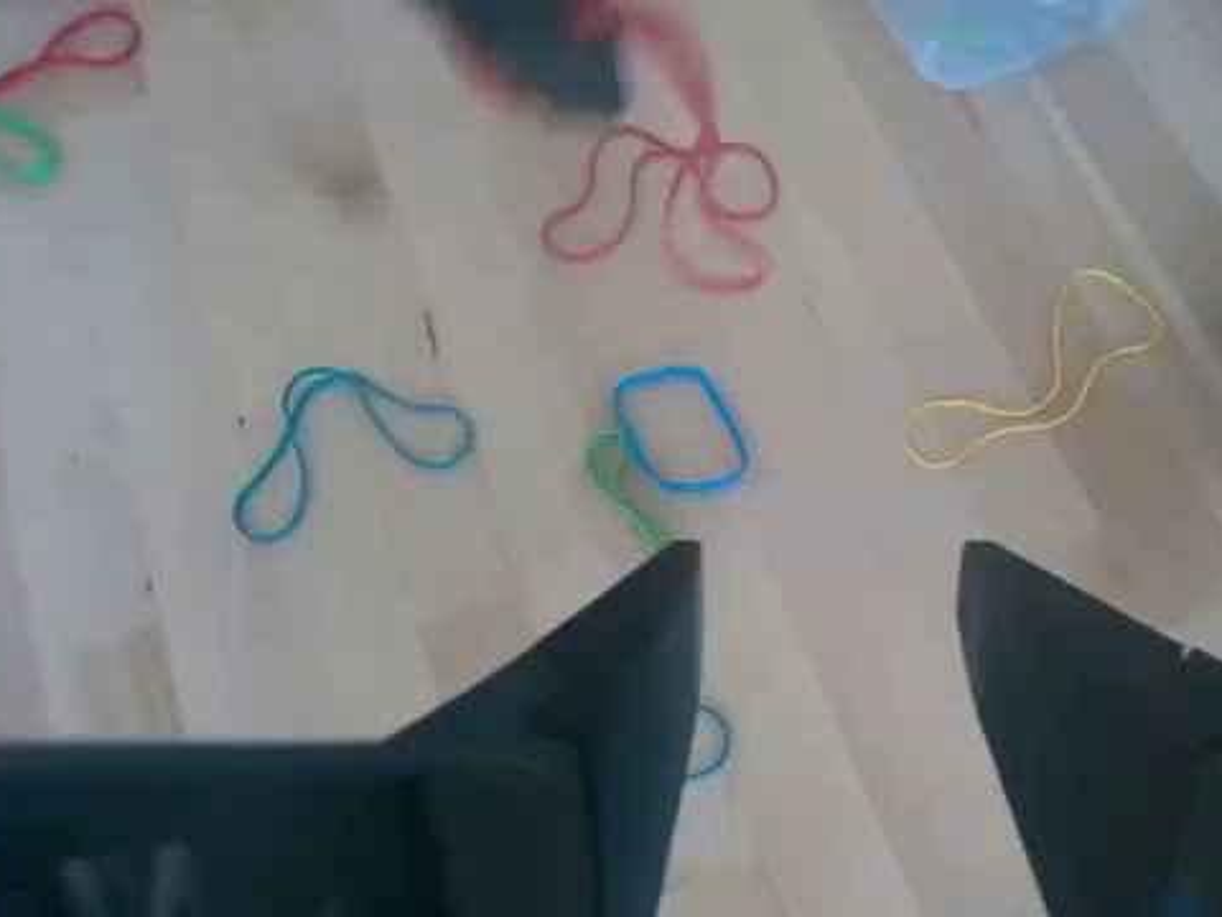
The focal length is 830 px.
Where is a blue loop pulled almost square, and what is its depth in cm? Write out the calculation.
Location: (681, 373)
Opposite edges: (649, 371), (710, 492)
Span in the image = sqrt((710 - 649)^2 + (492 - 371)^2) = 136 px
Actual span: about 6.2 cm
Depth = focal length * actual span / span in the image = 830 * 6.2 / 136 = 37.8 cm
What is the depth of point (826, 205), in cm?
40.2
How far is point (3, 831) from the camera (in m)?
0.034
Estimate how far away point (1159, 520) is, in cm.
36.0
